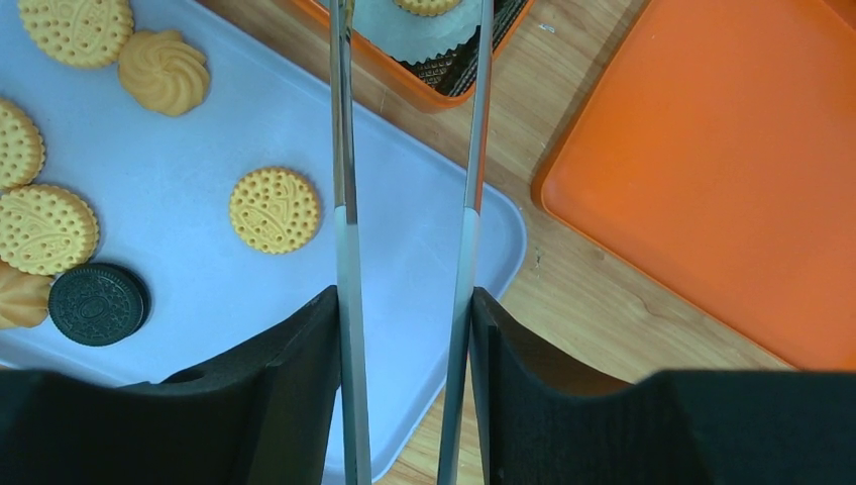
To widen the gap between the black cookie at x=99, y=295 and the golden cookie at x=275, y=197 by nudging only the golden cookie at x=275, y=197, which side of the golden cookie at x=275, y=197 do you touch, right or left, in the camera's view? left
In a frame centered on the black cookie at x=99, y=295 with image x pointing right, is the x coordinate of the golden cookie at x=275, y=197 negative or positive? positive
